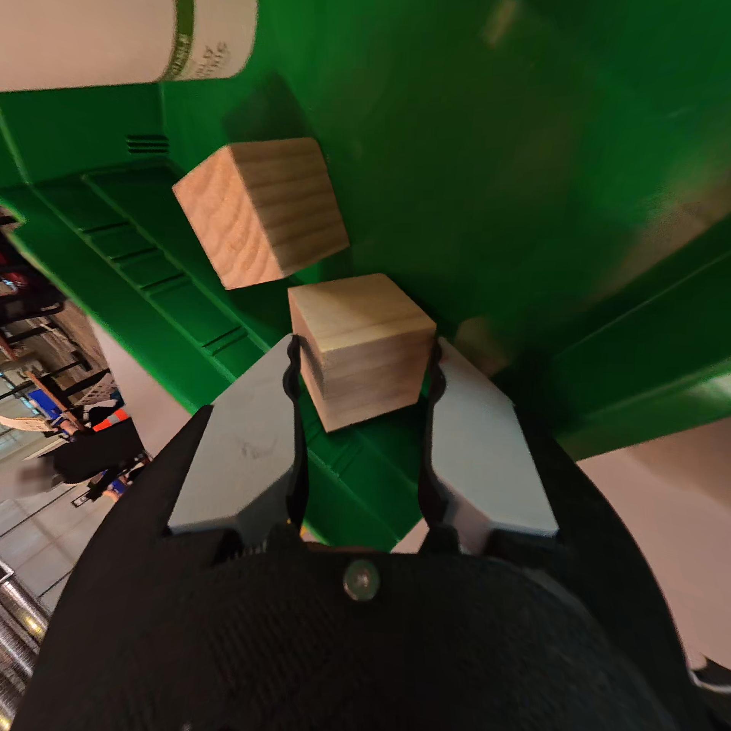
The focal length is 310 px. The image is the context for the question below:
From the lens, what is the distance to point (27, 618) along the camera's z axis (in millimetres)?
4309

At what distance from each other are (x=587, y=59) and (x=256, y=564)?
15.3 centimetres

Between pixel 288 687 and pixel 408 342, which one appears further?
pixel 408 342

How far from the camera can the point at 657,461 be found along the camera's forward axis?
0.142m

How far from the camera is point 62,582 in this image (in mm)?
4845

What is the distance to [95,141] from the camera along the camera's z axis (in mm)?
177

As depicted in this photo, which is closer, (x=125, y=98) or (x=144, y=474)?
(x=144, y=474)

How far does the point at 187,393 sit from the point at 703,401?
189 millimetres

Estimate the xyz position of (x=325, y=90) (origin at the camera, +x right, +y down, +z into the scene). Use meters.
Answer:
(-0.017, -0.119, 0.132)

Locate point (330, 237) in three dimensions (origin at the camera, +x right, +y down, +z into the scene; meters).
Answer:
(-0.017, -0.064, 0.153)

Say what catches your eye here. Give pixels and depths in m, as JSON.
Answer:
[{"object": "wooden cube", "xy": [362, 348], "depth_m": 0.122}, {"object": "green bin", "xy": [554, 158], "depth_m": 0.105}]

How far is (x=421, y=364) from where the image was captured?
0.142 meters

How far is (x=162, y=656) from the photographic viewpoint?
42mm

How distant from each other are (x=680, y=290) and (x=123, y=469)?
15.940 feet

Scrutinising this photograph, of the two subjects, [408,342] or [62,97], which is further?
[62,97]

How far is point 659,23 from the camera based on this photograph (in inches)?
3.15

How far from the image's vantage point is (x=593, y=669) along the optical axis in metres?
0.041

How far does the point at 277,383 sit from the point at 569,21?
0.136 m
